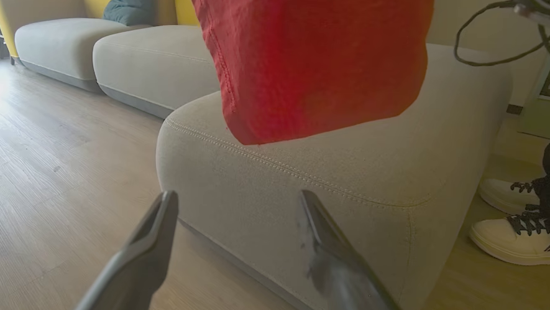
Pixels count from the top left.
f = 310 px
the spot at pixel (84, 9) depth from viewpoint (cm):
218
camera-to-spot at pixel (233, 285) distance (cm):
67
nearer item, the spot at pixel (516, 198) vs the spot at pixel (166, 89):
spot at pixel (516, 198)
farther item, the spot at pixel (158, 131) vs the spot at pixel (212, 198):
spot at pixel (158, 131)
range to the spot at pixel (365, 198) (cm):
41
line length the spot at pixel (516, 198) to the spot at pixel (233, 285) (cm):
84
